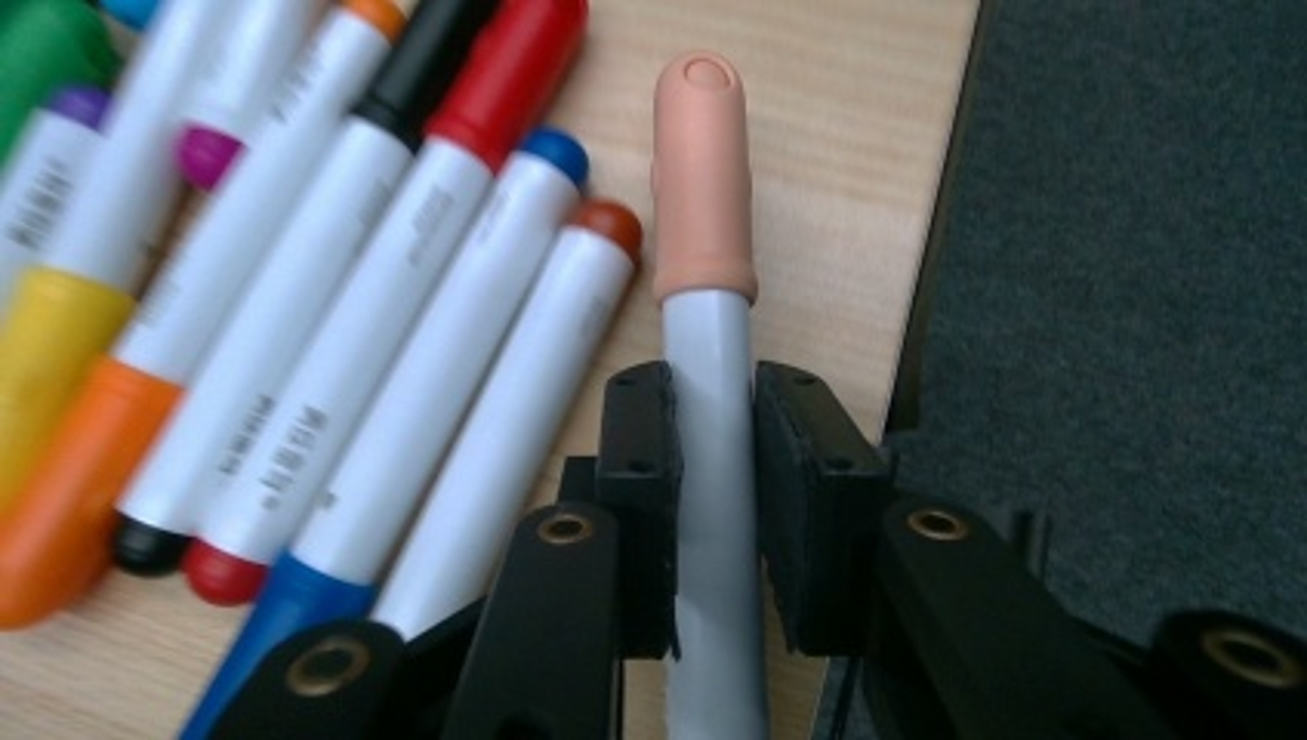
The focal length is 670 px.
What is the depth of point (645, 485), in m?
0.072
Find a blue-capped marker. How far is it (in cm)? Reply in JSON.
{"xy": [325, 578], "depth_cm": 10.8}
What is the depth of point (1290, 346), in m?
0.762
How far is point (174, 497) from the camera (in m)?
0.112
